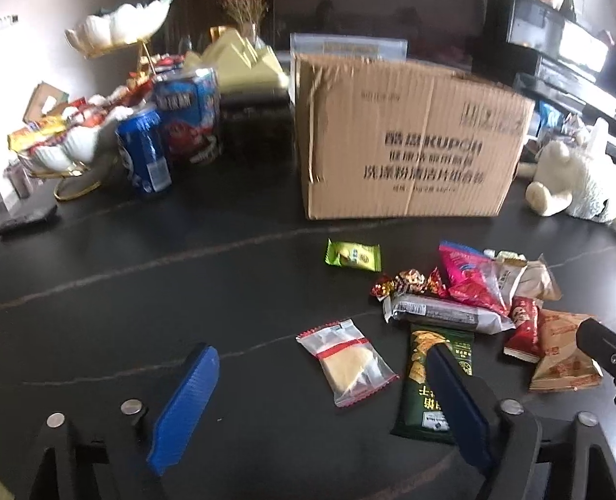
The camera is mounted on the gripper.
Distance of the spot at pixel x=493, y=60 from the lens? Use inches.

It's roughly 47.3 in from the lens.

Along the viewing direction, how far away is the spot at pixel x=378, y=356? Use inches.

7.1 in from the camera.

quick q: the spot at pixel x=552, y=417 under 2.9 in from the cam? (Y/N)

N

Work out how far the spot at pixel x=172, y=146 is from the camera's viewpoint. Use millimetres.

About 364 mm from the camera.

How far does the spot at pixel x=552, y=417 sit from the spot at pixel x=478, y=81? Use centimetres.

Estimated: 37.6 cm.

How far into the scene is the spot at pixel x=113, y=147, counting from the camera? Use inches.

12.6 in.

